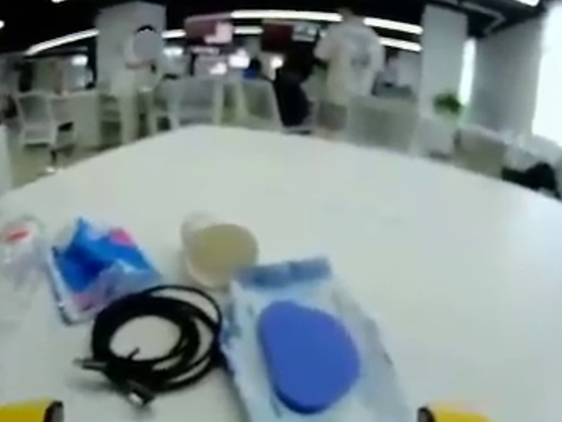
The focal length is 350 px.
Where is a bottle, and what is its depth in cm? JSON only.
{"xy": [12, 273], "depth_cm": 35.3}
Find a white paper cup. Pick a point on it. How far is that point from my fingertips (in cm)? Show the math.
Where the fingertips would meet: at (262, 396), depth ≈ 12.8 cm
White paper cup: at (219, 249), depth ≈ 32.8 cm
Forward = object depth - fingertip depth = 32.8 - 12.8 = 20.0 cm
Right of the fingertips ≈ -2.5 cm
Down from the fingertips ≈ -6.1 cm
Distance = √(forward² + right² + down²) = √(20.0² + (-2.5)² + (-6.1)²) = 21.1 cm
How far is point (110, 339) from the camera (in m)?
0.267
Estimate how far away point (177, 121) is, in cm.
291.6
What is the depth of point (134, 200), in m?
0.549
